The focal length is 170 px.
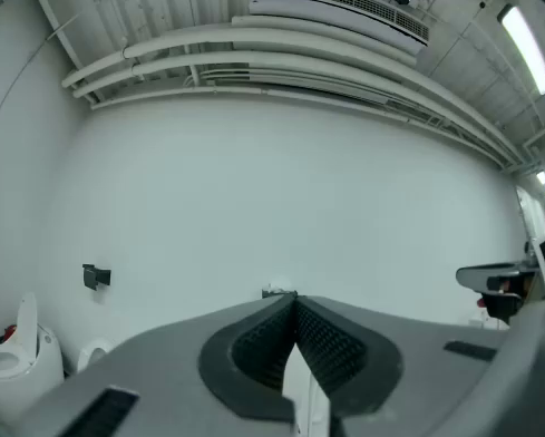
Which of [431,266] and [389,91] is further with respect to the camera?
[389,91]

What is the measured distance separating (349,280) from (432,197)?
3.292ft

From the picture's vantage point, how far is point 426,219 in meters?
0.94

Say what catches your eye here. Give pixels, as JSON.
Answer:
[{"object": "black bracket", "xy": [95, 277]}, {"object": "toilet paper holder", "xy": [275, 291]}]

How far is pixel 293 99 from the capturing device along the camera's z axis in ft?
3.92

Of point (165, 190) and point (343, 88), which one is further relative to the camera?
point (343, 88)

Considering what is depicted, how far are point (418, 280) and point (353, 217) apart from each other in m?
0.62

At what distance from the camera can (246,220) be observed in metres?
0.91

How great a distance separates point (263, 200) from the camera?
3.093ft

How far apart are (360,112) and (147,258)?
74.96 inches

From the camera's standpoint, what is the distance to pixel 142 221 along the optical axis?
889 mm

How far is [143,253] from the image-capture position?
2.745 feet

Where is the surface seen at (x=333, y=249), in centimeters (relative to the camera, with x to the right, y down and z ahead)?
(33.2, 17.1, 87.4)

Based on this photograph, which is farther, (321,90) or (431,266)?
(321,90)

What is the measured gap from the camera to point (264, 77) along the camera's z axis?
108.3cm

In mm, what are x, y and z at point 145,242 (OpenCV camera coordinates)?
(-727, 143, 855)

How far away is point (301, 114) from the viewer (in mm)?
1149

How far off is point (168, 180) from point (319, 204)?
36.91 inches
